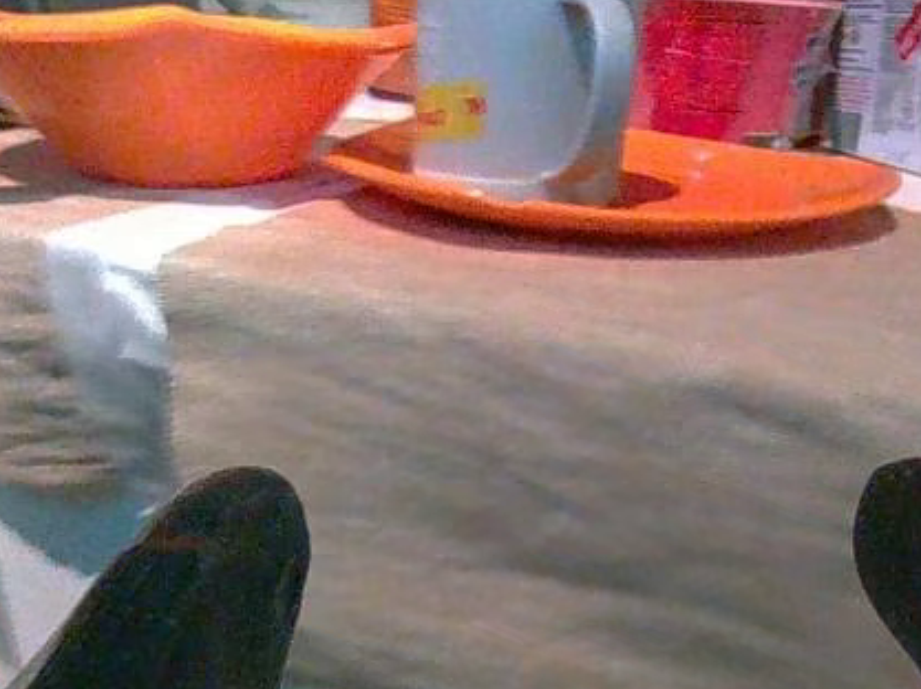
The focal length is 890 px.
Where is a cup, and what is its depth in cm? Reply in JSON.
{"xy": [531, 29], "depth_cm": 28.0}
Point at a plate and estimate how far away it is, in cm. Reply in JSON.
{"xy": [687, 188], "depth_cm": 37.7}
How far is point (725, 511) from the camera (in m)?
0.218
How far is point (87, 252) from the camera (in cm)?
27.0
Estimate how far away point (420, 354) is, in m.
0.232
